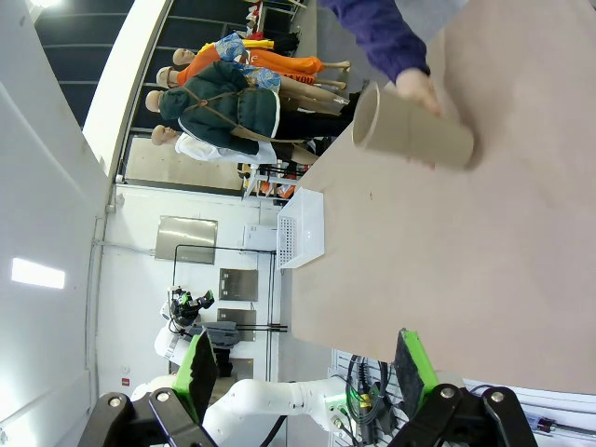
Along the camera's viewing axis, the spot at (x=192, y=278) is 4.00 meters out.
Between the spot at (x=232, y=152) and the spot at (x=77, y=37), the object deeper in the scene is the spot at (x=77, y=37).
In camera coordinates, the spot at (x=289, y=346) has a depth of 3.90 meters.
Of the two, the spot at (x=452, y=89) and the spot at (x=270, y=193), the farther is the spot at (x=270, y=193).
